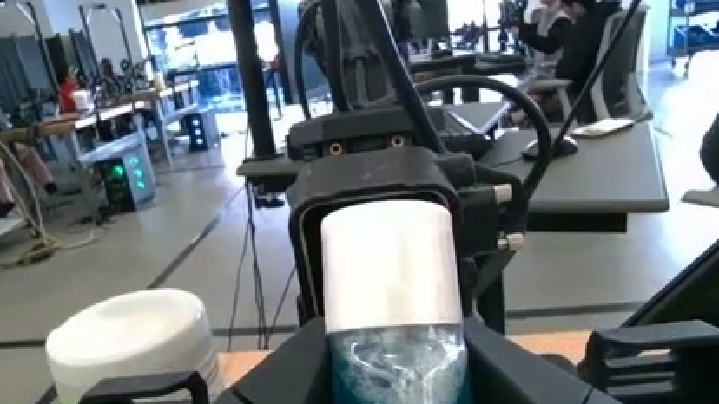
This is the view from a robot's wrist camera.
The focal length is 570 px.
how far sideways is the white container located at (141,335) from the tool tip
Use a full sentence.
The off-center distance of the white container located at (141,335) from the gripper centerline is 13.5 centimeters left.
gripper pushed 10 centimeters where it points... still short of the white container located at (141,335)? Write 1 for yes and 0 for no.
1
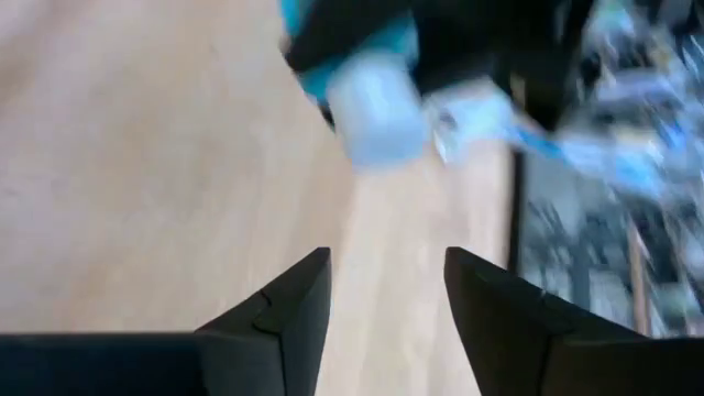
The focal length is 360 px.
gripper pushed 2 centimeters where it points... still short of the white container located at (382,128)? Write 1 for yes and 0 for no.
0
